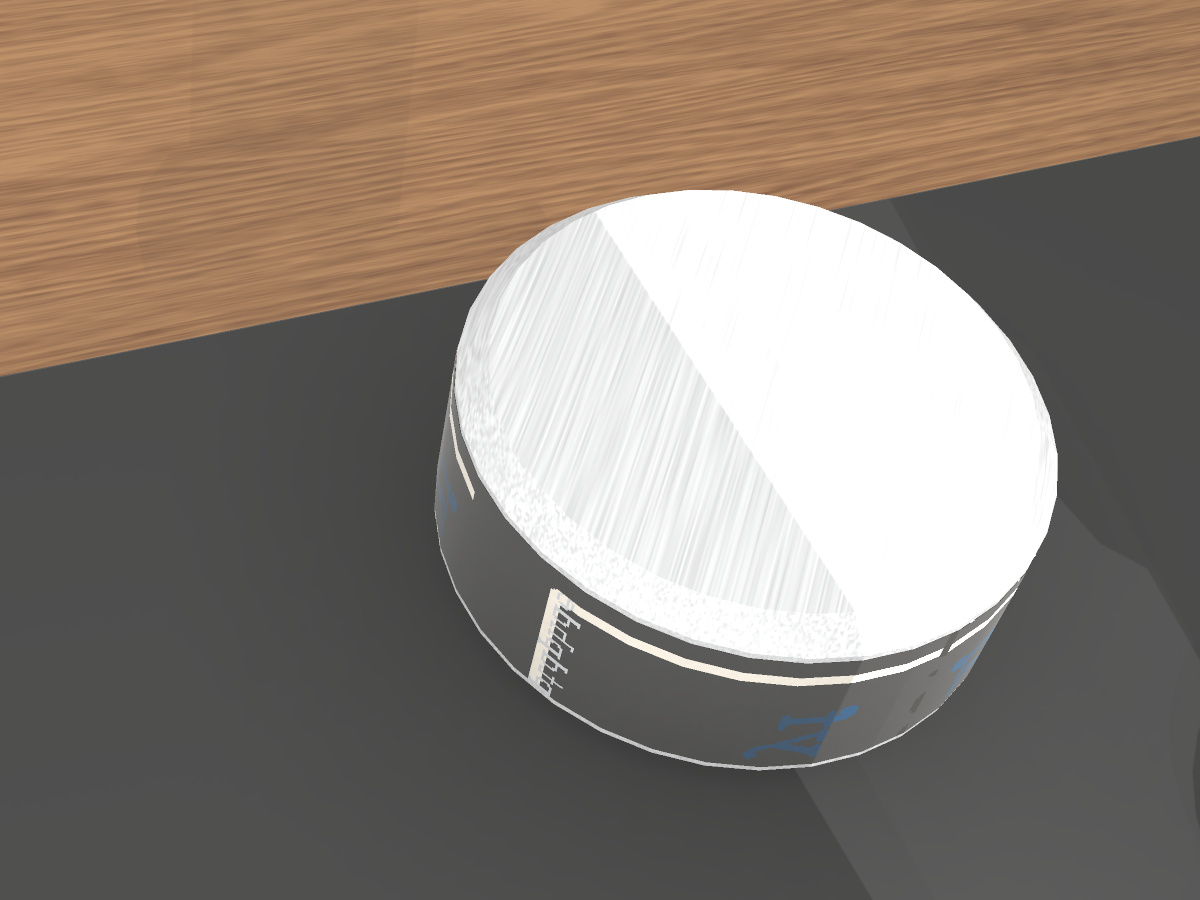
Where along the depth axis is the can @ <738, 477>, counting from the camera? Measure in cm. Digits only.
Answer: 24.8
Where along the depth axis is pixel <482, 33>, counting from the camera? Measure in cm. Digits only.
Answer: 178.6
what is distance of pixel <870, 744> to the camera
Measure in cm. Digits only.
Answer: 25.9
